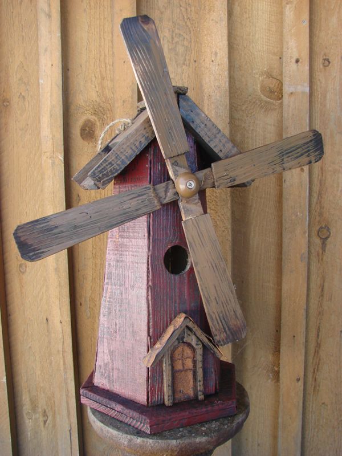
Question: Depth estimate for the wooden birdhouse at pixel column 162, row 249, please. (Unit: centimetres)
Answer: 68.1

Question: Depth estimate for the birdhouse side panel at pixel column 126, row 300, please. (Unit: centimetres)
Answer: 69.4

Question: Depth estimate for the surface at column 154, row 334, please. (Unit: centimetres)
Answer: 66.8

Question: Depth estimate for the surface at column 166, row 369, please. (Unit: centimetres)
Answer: 65.7

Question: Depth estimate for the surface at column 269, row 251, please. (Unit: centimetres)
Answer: 91.1

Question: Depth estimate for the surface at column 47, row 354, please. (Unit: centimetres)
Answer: 93.3

